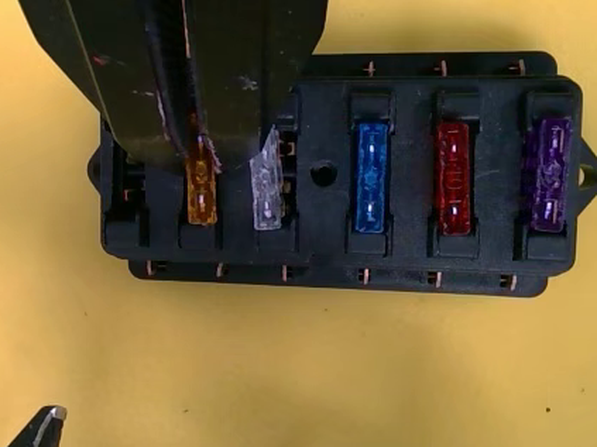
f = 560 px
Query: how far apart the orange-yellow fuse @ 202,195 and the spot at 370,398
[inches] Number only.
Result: 2.6
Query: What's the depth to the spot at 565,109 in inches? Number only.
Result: 3.8
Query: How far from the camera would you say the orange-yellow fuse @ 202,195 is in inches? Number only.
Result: 4.0
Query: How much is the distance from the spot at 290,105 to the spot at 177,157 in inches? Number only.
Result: 0.9
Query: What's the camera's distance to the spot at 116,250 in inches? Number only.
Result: 4.2
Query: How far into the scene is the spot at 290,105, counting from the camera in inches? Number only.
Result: 4.0
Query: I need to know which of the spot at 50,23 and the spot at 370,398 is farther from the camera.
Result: spot at 370,398
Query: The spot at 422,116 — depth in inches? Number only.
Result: 4.0
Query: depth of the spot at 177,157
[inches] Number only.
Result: 3.7
